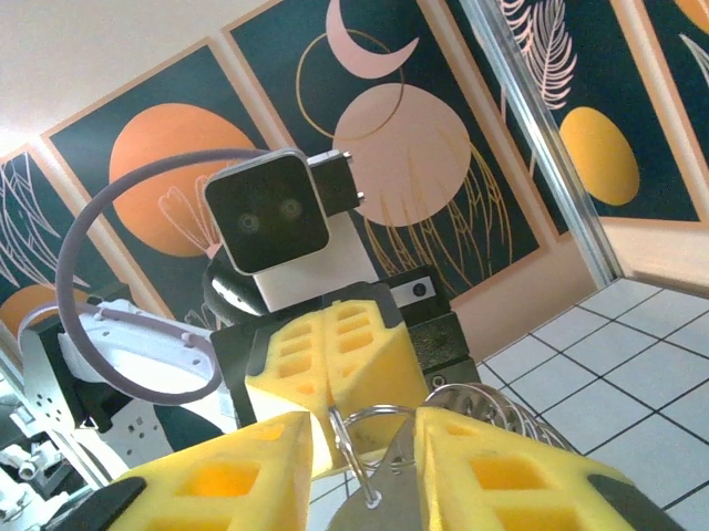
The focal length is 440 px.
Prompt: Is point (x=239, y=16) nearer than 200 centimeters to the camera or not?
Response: Yep

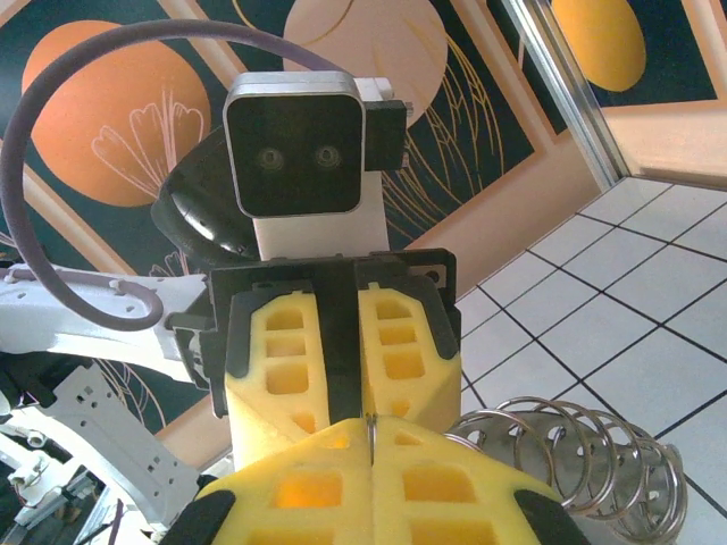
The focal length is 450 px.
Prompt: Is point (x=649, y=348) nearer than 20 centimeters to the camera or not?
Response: Nope

